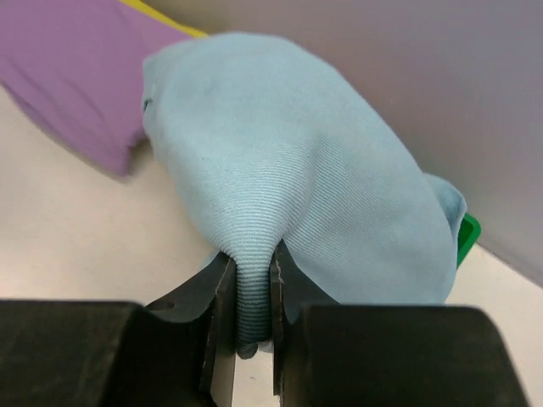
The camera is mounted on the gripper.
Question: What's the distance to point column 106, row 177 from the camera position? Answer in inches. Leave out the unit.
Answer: 21.4

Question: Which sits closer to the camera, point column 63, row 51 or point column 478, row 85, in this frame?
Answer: point column 478, row 85

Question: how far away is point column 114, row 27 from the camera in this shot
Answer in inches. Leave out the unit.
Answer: 21.2

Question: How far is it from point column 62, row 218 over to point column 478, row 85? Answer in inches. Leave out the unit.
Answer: 23.1

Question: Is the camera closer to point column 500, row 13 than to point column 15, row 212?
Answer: Yes

